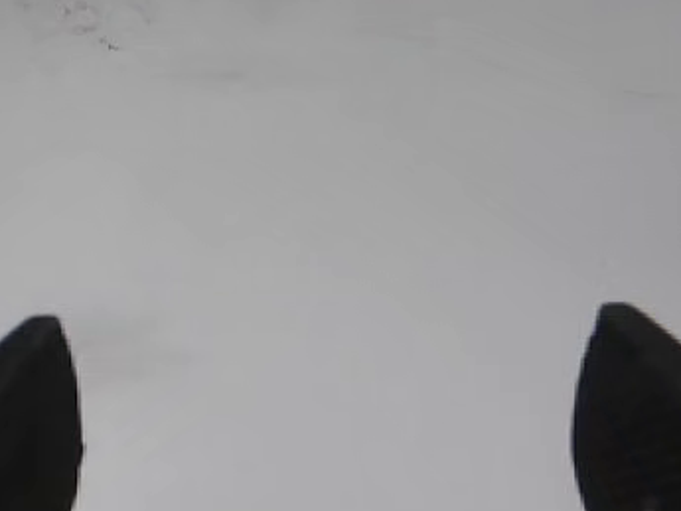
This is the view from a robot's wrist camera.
Operator: What distance separates point (152, 379) from point (409, 85) (centimeters)? Just the number.
Robot: 18.1
Operator: What's the distance between point (233, 50) and point (417, 442) (centimeters)? Just the number.
Robot: 20.6
Operator: Check: point (233, 334) nearer than 17cm to camera?
Robot: no
Operator: depth of point (563, 500)
I need it in centimeters. Just the number.
Robot: 32.8
Operator: How far is point (409, 85) from me, looking through this camera (centimeters)? Just the number.
Robot: 43.7
Operator: What is the distance between point (233, 334) and point (563, 500), measured point to point (centimeters)? Just the number.
Robot: 12.7
Operator: Which of point (152, 379) and point (233, 50) is at the front, depth-wise?
Robot: point (152, 379)
